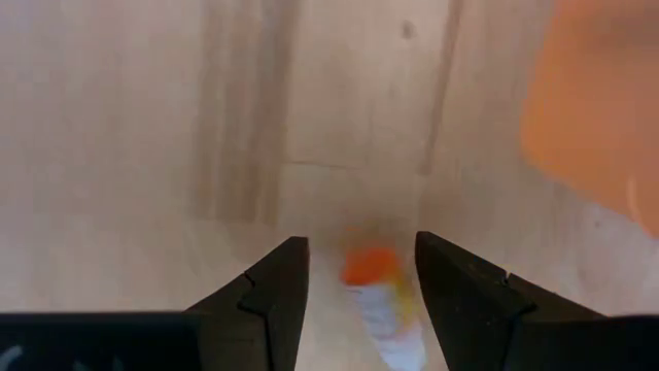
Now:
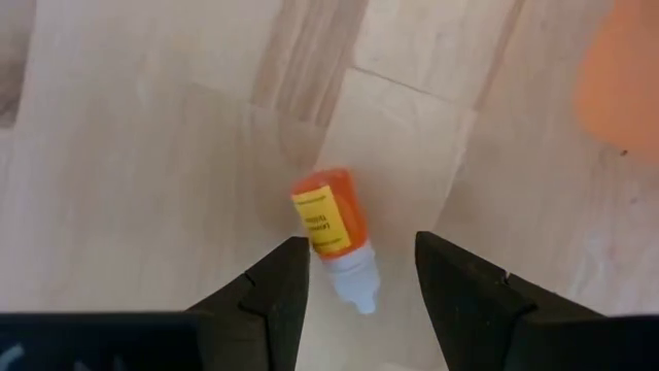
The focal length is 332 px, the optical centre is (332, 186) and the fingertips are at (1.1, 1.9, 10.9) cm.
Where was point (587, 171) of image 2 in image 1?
[545, 208]
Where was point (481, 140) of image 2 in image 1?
[433, 201]
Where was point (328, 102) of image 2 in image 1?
[271, 199]
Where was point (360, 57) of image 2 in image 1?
[294, 151]
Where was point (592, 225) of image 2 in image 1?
[559, 254]
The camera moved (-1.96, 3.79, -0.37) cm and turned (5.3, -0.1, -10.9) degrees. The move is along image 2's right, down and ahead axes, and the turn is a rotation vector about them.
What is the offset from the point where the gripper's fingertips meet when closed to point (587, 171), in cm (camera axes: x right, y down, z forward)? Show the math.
Same point in image 1: (545, 208)
Lens distortion: small
Without the rotation = (545, 208) rotated by (-5.3, 0.1, 10.9) degrees = (538, 280)
Shift in y = 280 - 171 = 109 px
Pixels from centre = 280 - 186 = 94 px
Depth = (focal length × move down - pixels from centre × move ahead) / shift = (332 × 3.79 - 94 × (-0.37)) / 109 = (1258.28 - (-34.78)) / 109 = 1293.06 / 109 = 11.9 cm
Right of the camera = (x - centre x) × depth / focal length = (587 - 332) × 11.9 / 332 = 9.1 cm
Down from the camera = (y - centre y) × depth / focal length = (171 - 186) × 11.9 / 332 = -0.5 cm
Offset = (right, down, depth) - fingertips = (9.1, -0.5, 11.9) - (1.1, 1.9, 10.9) = (8.0, -2.4, 1.0) cm
Between the fingers? no
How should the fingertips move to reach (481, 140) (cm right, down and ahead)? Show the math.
Same point in image 1: (433, 201)
Lens distortion: small
Without the rotation = (433, 201) rotated by (-5.3, 0.1, 10.9) degrees = (427, 251)
Shift in y = 251 - 140 = 111 px
Pixels from centre = 251 - 186 = 65 px
Depth = (focal length × move down - pixels from centre × move ahead) / shift = (332 × 3.79 - 65 × (-0.37)) / 111 = (1258.28 - (-24.05)) / 111 = 1282.33 / 111 = 11.6 cm
Right of the camera = (x - centre x) × depth / focal length = (481 - 332) × 11.6 / 332 = 5.2 cm
Down from the camera = (y - centre y) × depth / focal length = (140 - 186) × 11.6 / 332 = -1.6 cm
Offset = (right, down, depth) - fingertips = (5.2, -1.6, 11.6) - (1.1, 1.9, 10.9) = (4.1, -3.5, 0.7) cm
Between the fingers? no
